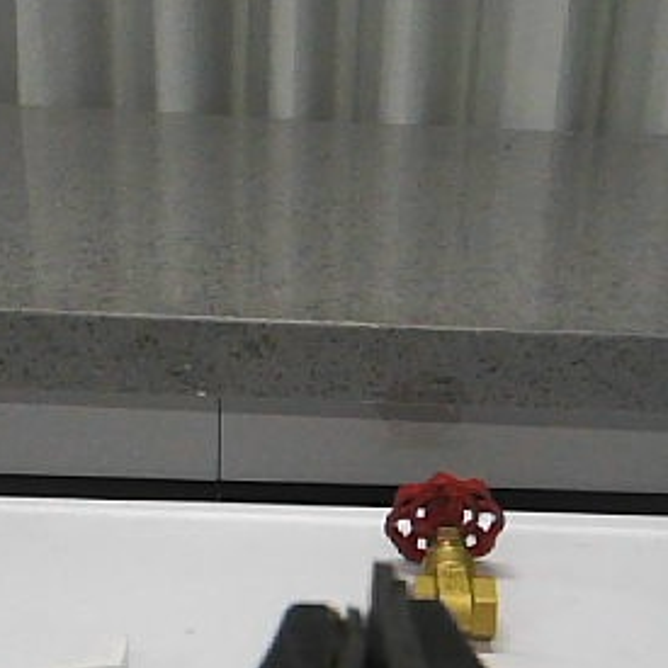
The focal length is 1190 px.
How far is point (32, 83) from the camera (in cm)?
111.4
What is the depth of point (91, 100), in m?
1.128
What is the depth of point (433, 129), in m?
1.098
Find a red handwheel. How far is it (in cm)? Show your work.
Location: (448, 501)
Opposite edges: (388, 521), (502, 509)
Size in the image = √((502 - 388)² + (521 - 509)²) = 115 px
Real size ≈ 5.1 cm
Depth = focal length · real size / size in the image = 1190 · 5.1 / 115 = 52.8 cm
